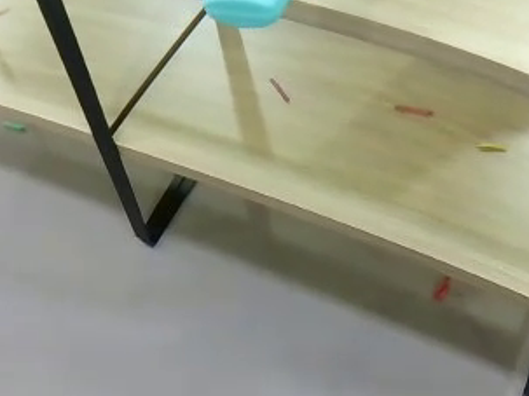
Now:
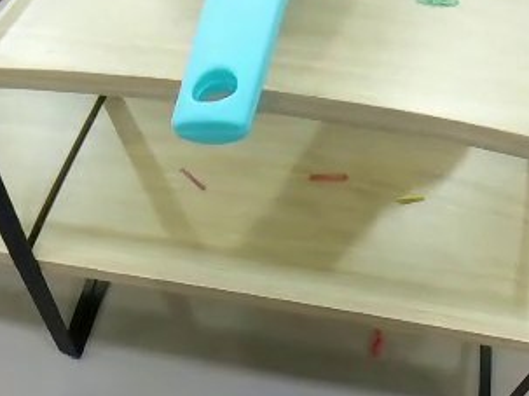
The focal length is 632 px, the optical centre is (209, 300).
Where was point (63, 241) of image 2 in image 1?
[144, 130]
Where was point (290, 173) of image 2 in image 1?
[375, 100]
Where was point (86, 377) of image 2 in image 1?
[156, 269]
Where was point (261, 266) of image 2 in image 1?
[324, 184]
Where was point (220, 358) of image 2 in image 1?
[286, 271]
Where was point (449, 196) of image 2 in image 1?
out of view
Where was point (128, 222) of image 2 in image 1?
[209, 122]
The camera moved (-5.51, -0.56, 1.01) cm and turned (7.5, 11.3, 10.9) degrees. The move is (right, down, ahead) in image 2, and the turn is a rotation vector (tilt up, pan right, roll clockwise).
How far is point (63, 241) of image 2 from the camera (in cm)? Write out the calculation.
Match in image 1: (144, 130)
Lens distortion: small
Corrected for the turn = (144, 130) rotated by (-7.5, -11.3, -10.9) degrees = (-7, 238)
Shift in x = -7 - 63 = -70 px
Pixels from centre = -7 - 209 = -216 px
Depth = (focal length * move right - pixels from centre * move ahead) / shift = (632 * (-5.51) - (-216) * 1.01) / (-70) = (-3482.32 - (-218.16)) / (-70) = -3264.16 / (-70) = 46.6 cm
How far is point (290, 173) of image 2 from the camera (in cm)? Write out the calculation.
Match in image 1: (375, 100)
Lens distortion: too large to triangulate
Depth: about 49.8 cm
